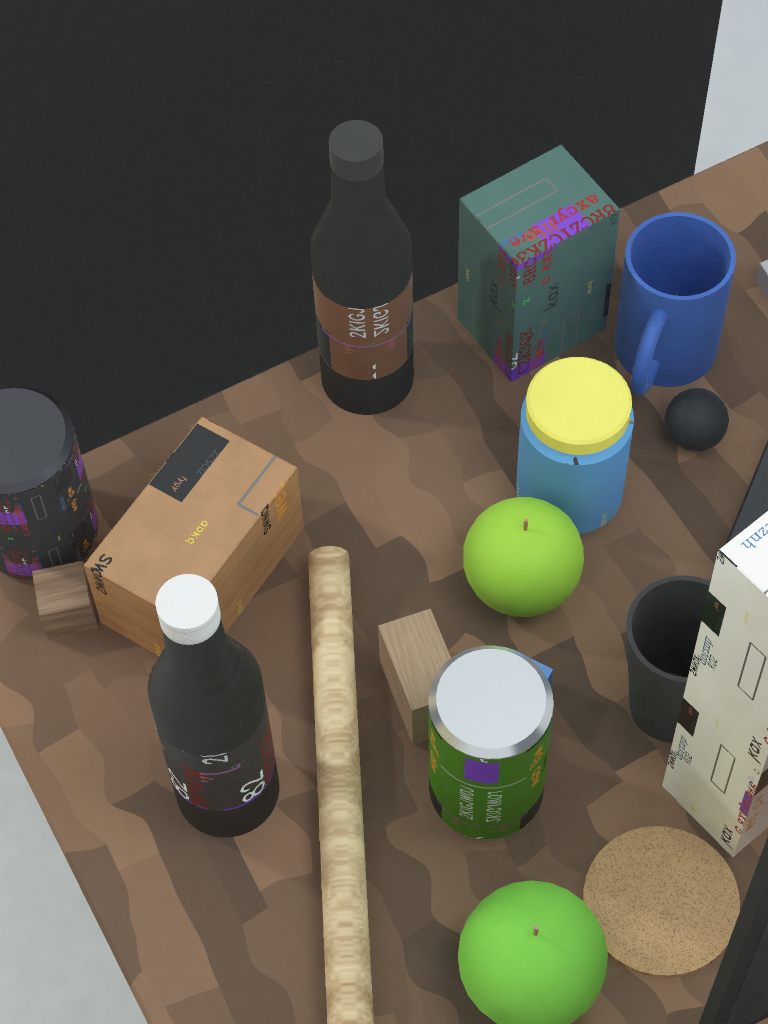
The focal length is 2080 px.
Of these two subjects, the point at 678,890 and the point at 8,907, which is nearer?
the point at 678,890

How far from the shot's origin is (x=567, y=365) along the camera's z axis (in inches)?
48.11

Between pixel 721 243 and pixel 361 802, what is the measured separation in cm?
41.2

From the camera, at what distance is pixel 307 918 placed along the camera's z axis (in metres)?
1.166

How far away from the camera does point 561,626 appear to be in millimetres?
1255

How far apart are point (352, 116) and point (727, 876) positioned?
812mm

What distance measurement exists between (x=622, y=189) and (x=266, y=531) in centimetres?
91.8

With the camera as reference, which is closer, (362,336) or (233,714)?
(233,714)

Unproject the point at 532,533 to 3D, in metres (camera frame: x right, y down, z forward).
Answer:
(0.086, 0.013, 1.212)

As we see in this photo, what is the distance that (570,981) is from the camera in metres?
1.079

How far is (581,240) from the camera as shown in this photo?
4.131 feet

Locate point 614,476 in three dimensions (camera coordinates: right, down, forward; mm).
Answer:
(137, -21, 1238)

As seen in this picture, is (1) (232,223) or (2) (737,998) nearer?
(2) (737,998)

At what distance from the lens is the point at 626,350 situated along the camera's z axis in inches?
52.46

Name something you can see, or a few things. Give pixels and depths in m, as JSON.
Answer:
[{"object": "ball", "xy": [696, 419], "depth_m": 1.285}, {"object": "block", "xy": [412, 666], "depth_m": 1.191}]

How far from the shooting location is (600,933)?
1103 millimetres

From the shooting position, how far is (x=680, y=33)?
1.882 meters

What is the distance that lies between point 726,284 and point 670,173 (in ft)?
2.685
